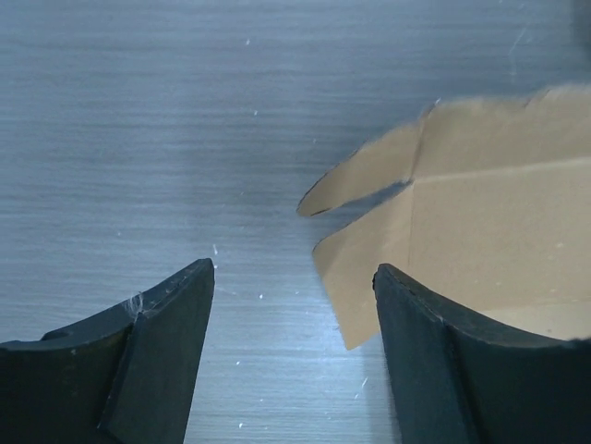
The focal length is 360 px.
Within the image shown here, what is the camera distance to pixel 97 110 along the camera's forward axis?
368 millimetres

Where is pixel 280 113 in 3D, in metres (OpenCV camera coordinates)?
(-0.016, -0.112, 0.367)

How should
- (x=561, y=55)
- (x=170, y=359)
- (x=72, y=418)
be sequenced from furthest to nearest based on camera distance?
1. (x=561, y=55)
2. (x=170, y=359)
3. (x=72, y=418)

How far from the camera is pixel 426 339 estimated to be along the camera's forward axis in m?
0.091

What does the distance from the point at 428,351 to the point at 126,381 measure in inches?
2.75

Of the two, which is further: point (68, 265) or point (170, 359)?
point (68, 265)

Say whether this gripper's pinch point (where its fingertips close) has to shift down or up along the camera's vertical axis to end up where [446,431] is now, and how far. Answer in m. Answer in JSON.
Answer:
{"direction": "down", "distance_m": 0.030}

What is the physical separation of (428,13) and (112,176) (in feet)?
1.191

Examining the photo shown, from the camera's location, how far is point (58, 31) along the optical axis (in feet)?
1.204

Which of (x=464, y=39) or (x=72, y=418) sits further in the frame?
(x=464, y=39)

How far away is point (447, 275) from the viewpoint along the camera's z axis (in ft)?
1.159

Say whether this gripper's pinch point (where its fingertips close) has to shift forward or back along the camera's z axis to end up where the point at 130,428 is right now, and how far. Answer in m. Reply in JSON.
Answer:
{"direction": "back", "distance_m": 0.071}

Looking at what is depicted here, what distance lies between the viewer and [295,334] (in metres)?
0.370

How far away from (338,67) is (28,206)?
1.147 feet

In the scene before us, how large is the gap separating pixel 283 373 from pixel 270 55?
1.063 ft

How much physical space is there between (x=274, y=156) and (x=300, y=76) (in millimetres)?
86

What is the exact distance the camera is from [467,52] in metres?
0.364

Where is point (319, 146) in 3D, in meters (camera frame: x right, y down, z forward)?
(0.024, -0.078, 0.367)

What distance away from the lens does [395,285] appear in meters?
0.118

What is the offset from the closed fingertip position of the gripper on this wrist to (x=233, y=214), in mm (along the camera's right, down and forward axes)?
(-61, -27, 219)

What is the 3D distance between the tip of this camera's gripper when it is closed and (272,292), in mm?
228

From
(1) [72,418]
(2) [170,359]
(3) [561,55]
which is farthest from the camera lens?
(3) [561,55]

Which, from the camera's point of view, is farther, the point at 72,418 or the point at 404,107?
the point at 404,107

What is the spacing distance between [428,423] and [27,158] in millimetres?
433

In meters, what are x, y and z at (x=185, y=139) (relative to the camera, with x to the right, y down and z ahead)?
(-0.113, -0.086, 0.368)

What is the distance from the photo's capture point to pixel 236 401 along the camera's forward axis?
37.2 cm

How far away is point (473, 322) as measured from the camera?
85 mm
